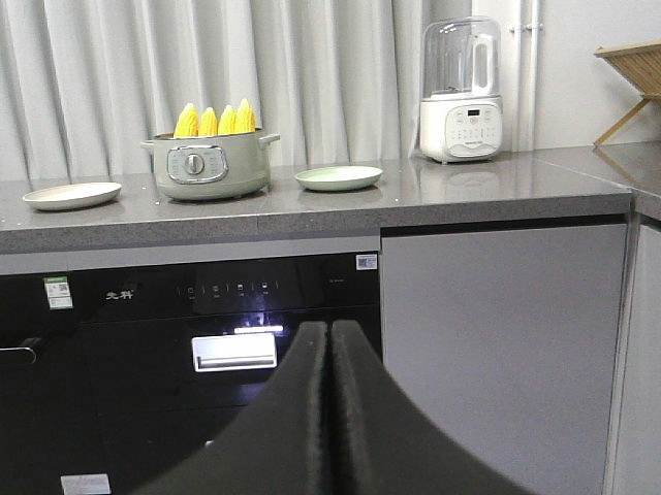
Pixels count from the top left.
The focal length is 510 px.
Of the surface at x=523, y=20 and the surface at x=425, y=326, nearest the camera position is the surface at x=425, y=326.
